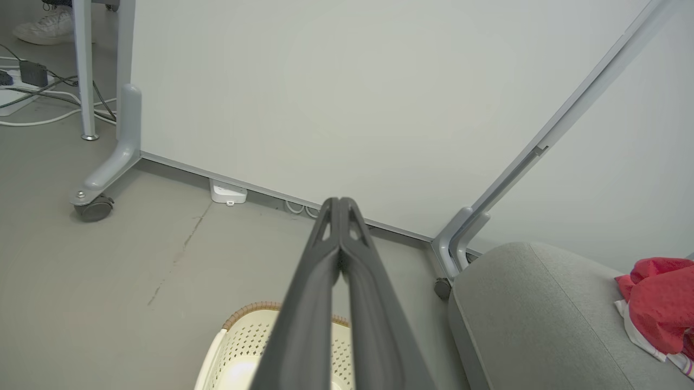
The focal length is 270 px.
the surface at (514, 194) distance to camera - 32.5 inches
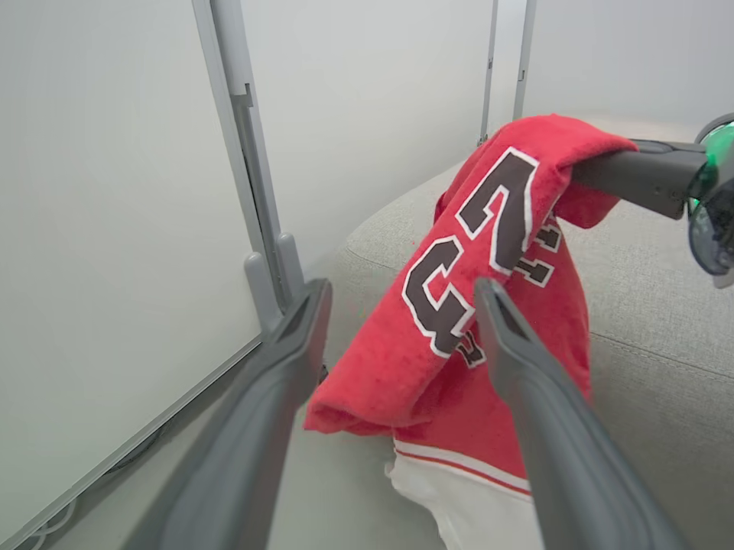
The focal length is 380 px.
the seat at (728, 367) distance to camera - 9.9 inches
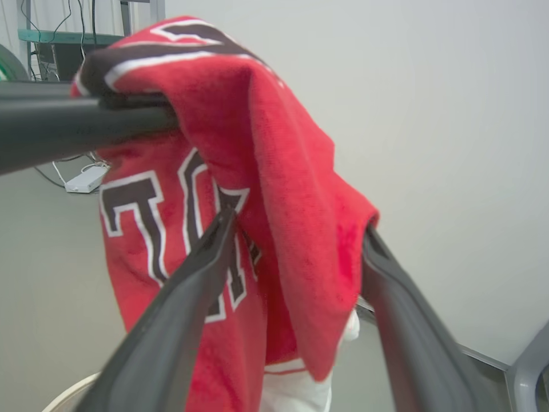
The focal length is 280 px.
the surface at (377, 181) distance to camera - 20.8 inches
